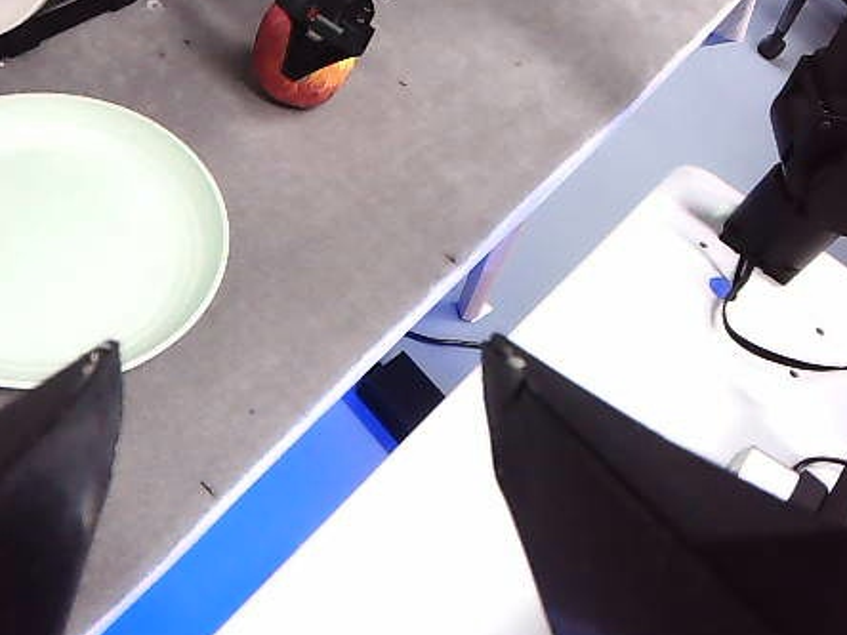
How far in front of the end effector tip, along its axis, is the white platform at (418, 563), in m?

0.230 m

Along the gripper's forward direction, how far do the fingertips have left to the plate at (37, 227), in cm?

34.4 cm

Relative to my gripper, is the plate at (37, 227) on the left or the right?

left

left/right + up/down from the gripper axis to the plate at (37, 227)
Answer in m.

left: 0.153 m, down: 0.122 m

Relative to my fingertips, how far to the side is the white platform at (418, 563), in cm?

right: 5.8 cm

